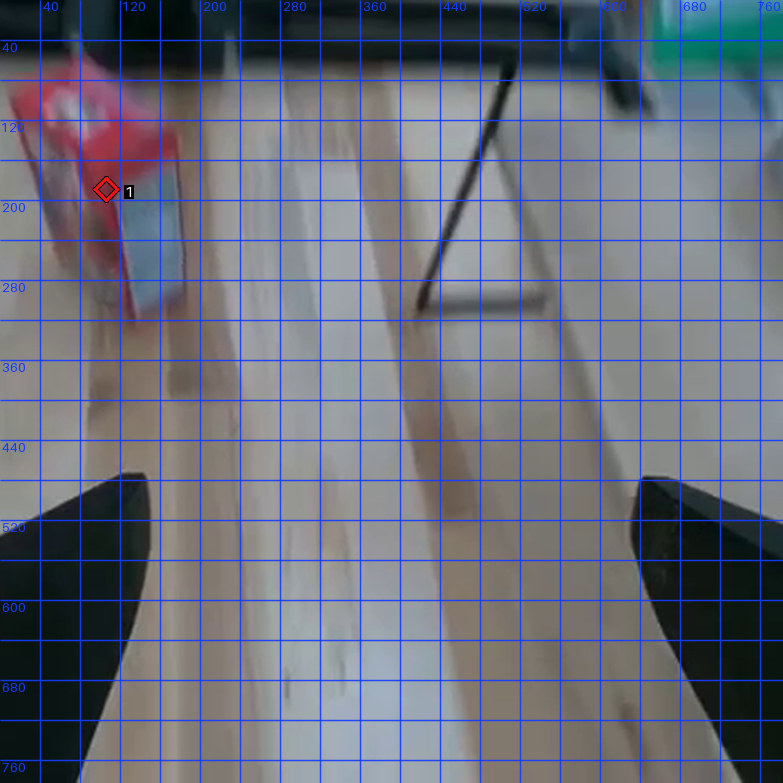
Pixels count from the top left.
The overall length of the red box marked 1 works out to 13.6 centimetres.
